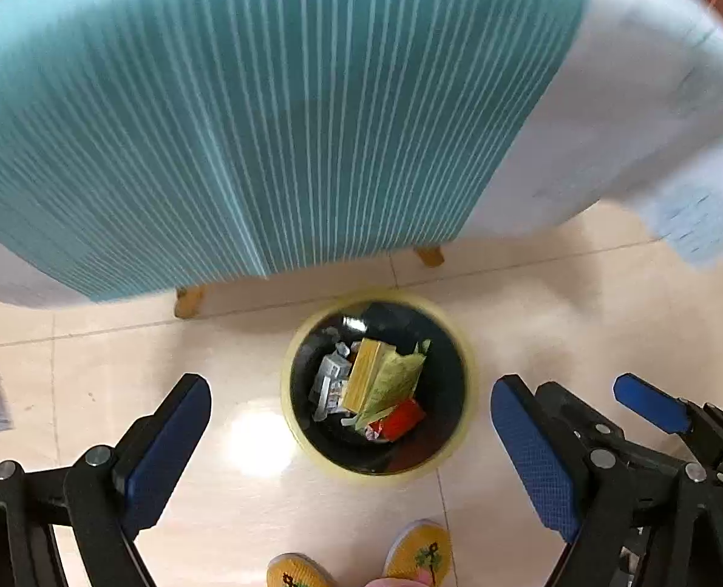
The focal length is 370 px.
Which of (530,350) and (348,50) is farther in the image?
(530,350)

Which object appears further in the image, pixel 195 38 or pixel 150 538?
pixel 150 538

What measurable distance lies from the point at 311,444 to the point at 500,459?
17.00 inches

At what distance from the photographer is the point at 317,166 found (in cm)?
13.1

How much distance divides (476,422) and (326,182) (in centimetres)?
63.7

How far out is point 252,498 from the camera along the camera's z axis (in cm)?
58.0

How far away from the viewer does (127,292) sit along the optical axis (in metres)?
0.198

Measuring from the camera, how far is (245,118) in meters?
0.100

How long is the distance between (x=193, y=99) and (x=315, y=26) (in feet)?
0.131

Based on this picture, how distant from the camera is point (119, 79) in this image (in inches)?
2.81

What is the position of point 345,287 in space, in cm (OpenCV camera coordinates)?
(-3.1, -1.1, 71.2)

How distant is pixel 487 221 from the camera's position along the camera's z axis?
20.7 centimetres

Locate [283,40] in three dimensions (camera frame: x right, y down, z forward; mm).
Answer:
(-19, -64, 78)

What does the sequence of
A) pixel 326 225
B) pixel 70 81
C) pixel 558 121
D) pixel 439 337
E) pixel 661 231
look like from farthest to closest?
pixel 439 337 → pixel 661 231 → pixel 326 225 → pixel 558 121 → pixel 70 81

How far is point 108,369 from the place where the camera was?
1.999 feet

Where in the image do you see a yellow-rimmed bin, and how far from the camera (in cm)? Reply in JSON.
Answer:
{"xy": [291, 417], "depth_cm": 40.6}

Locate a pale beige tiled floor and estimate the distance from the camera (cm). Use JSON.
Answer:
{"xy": [561, 305], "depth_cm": 74.6}

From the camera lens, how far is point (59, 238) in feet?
0.404

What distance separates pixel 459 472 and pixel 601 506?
66.0cm
